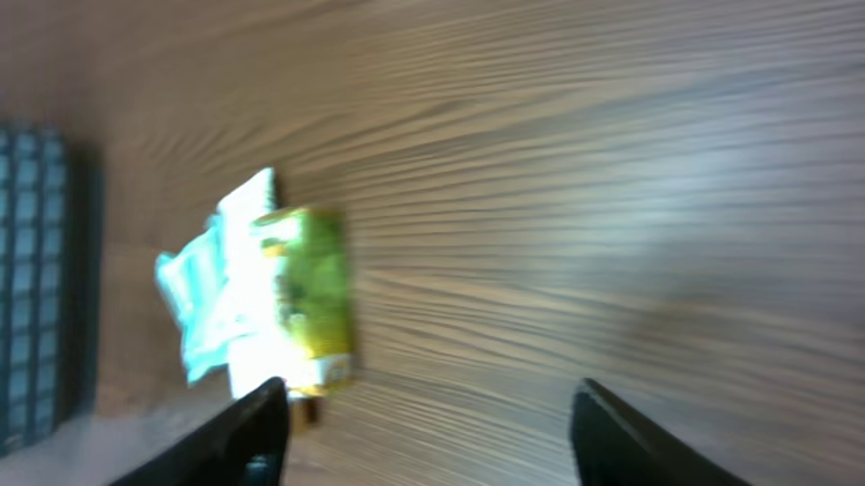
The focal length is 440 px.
how far in front of the tool tip is the green-yellow foil packet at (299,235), along the approach
Give it in cm.
20.6 cm.

Sideways distance, fingertips to the green-yellow foil packet in cm?
Left by 9.1 cm.

